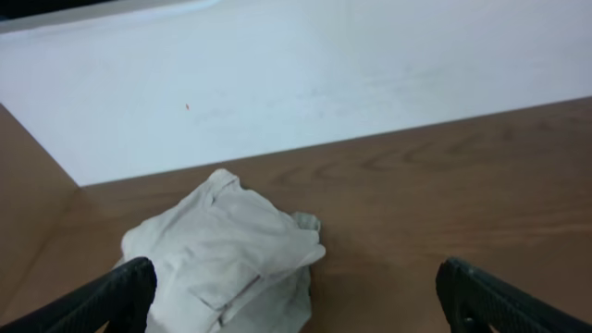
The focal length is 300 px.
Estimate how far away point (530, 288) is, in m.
0.45
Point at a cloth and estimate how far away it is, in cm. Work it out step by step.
Pixel: (231, 250)
Edges: (123, 252), (324, 249)
Span in the image = √((324 − 123)² + (252 − 249)²) = 201 px
Actual span ≈ 26.4 cm
Depth = focal length × actual span ÷ span in the image = 300 × 26.4 ÷ 201 = 39.4 cm
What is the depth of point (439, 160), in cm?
66.1
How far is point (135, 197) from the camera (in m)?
0.71
